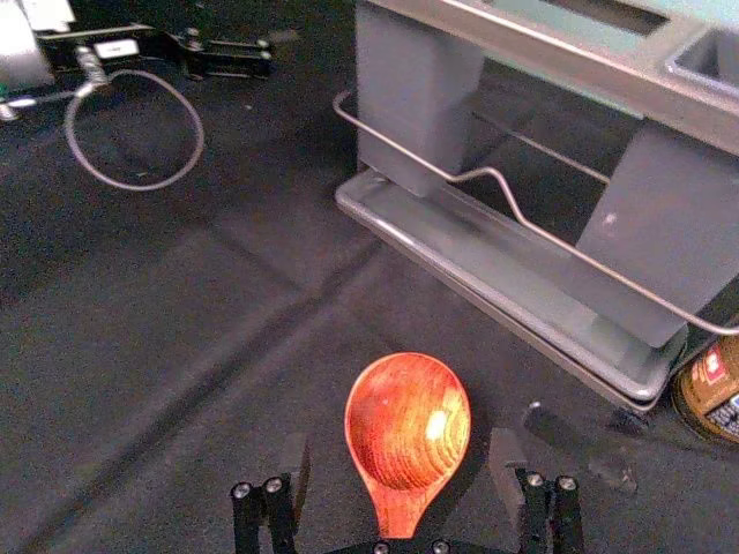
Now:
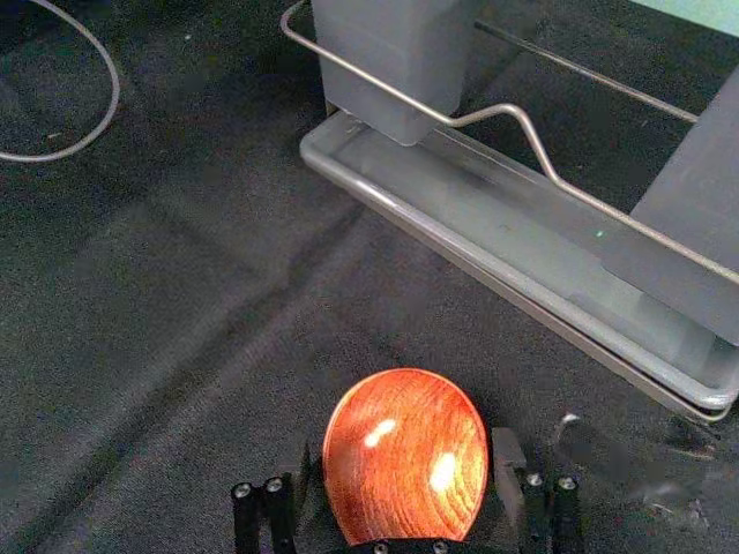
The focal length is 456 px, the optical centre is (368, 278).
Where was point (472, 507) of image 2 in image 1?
[457, 457]
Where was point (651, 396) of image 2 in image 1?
[599, 392]
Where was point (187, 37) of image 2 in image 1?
[249, 107]
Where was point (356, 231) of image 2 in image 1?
[375, 259]
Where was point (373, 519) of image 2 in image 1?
[381, 465]
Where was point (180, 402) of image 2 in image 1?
[234, 376]
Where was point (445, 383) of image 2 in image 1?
[440, 366]
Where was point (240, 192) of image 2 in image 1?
[286, 225]
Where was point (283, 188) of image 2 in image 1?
[320, 225]
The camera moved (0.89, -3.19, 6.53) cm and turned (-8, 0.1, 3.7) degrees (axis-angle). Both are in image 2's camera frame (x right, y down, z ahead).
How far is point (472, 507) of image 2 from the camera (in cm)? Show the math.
Match in image 1: (457, 457)
Lens distortion: small
With the camera's turn undone = (457, 457) rotated by (8, -0.1, -3.7) degrees = (461, 381)
Disparity in y = 381 - 507 = -126 px
Pixels from centre = 381 - 278 = 103 px
Depth = (focal length * move down - pixels from centre * move ahead) / disparity = (456 * (-3.19) - 103 * 6.53) / (-126) = (-1454.64 - 672.59) / (-126) = -2127.23 / (-126) = 16.9 cm
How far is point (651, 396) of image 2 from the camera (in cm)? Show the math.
Match in image 1: (599, 392)
Lens distortion: small
With the camera's turn undone = (599, 392) rotated by (8, -0.1, -3.7) degrees = (598, 312)
Disparity in y = 312 - 396 = -84 px
Pixels from centre = 312 - 278 = 34 px
Depth = (focal length * move down - pixels from centre * move ahead) / disparity = (456 * (-3.19) - 34 * 6.53) / (-84) = (-1454.64 - 222.02) / (-84) = -1676.66 / (-84) = 20.0 cm
